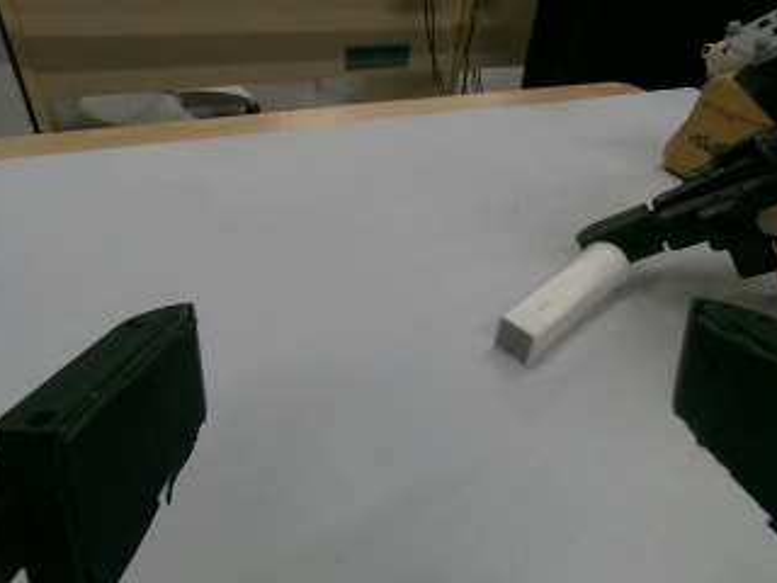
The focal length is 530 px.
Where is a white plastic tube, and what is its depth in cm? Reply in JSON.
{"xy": [545, 314], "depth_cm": 24.0}
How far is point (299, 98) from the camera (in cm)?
211.0
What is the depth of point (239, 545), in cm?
16.5
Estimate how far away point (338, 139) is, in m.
0.425
